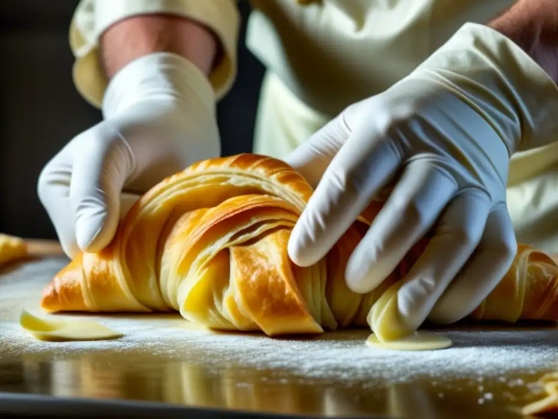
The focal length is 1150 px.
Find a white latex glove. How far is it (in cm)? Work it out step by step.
Position in the image: (432, 171)
Opposite edges: (353, 290), (515, 45)
Apparent size = √((515 - 353)² + (290 - 45)²) = 294 px
Actual size ≈ 16.4 cm
Depth = focal length · actual size / apparent size = 1150 · 16.4 / 294 = 64.1 cm
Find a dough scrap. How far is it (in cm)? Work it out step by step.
Position in the image: (65, 329)
Opposite edges: (20, 323), (122, 335)
Apparent size = √((122 - 20)² + (335 - 323)²) = 103 px
Actual size ≈ 5.6 cm
Depth = focal length · actual size / apparent size = 1150 · 5.6 / 103 = 62.5 cm
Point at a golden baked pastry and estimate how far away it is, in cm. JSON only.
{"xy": [251, 265], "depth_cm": 62.9}
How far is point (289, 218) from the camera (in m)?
0.660
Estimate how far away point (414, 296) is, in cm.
60.7
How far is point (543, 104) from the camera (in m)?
0.694
